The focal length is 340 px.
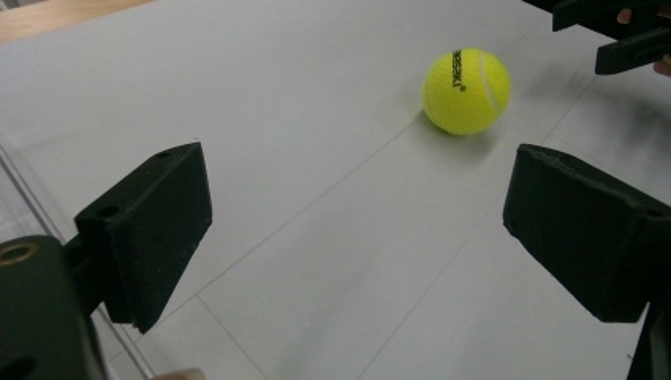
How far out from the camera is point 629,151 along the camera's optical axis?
0.312m

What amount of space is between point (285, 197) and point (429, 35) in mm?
285

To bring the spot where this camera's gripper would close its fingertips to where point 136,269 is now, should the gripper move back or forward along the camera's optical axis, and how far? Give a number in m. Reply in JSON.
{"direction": "back", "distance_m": 0.040}

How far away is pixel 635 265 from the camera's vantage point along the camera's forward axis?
0.064 m

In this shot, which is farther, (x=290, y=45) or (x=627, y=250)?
(x=290, y=45)

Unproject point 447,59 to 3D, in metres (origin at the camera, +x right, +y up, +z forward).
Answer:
(0.085, 0.100, 0.261)

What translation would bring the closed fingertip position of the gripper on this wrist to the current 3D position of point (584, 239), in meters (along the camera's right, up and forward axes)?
(0.048, -0.015, -0.036)

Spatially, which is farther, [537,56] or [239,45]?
[537,56]

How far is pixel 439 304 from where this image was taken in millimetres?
200

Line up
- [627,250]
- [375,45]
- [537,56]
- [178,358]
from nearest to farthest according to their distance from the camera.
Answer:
[627,250] < [178,358] < [375,45] < [537,56]

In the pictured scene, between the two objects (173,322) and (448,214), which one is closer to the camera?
(173,322)

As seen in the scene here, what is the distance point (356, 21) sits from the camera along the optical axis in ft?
1.283

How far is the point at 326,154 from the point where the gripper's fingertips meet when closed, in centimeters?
15.4

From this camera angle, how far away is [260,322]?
0.180 meters

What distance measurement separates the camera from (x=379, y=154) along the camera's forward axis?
0.268 metres

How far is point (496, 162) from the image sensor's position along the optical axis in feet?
0.921

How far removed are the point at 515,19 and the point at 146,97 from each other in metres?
0.455

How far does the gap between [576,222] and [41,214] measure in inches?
10.15

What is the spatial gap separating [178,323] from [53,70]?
25.0 cm

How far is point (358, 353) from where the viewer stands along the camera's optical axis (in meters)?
0.178

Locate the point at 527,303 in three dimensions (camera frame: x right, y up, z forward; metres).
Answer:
(0.117, -0.069, 0.208)

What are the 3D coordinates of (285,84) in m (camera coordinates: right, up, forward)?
(-0.044, 0.093, 0.304)

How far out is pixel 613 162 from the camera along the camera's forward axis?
30.0 centimetres

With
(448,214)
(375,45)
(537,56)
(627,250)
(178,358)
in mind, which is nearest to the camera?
(627,250)

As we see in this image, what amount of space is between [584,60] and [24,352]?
527 mm

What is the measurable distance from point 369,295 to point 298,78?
8.11 inches

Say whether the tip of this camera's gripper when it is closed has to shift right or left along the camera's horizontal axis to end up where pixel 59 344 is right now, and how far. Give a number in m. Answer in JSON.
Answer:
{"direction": "left", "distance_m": 0.040}
